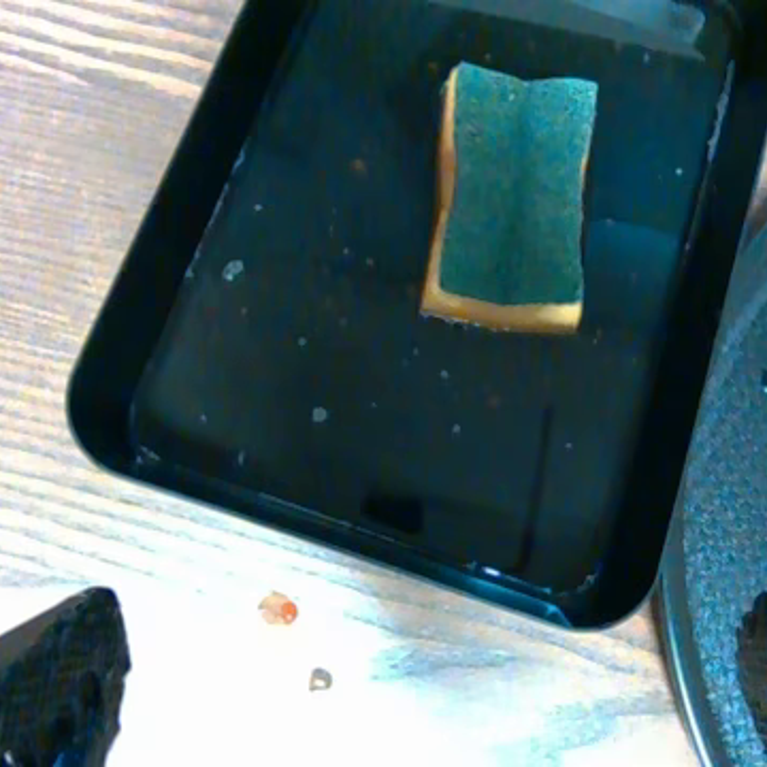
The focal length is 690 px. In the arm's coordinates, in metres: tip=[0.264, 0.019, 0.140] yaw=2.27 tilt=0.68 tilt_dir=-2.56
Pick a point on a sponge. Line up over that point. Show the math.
Sponge: pixel (506, 275)
Spot straight below the gripper: (389, 574)
Offset right in the picture ~ 0.036 m
Offset up in the picture ~ 0.099 m
Picture right, in the arm's axes = (cos(yaw), sin(yaw)) = (cos(2.27), sin(2.27)) = (-0.644, 0.765)
Picture up, in the arm's axes = (-sin(yaw), cos(yaw)) = (-0.765, -0.644)
Move = offset right * picture right + offset up * picture up = 0.036 * (-0.644, 0.765) + 0.099 * (-0.765, -0.644) = (-0.099, -0.036) m
Target = tip + move = (0.264, 0.019) + (-0.099, -0.036) = (0.165, -0.017) m
Length of the move = sqrt((-0.099)**2 + (-0.036)**2) = 0.105 m
Already lined up (within 0.02 m)? 0.105 >= 0.02, so no
